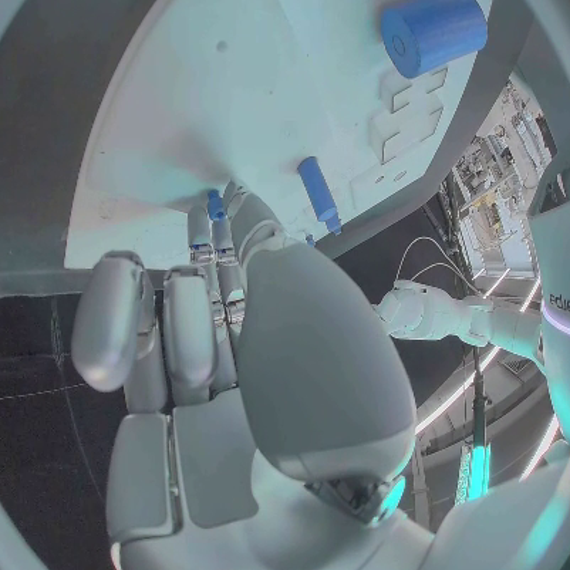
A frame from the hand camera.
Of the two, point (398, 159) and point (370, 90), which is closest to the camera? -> point (370, 90)
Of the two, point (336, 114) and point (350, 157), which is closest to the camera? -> point (336, 114)
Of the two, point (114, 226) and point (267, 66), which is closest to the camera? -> point (267, 66)
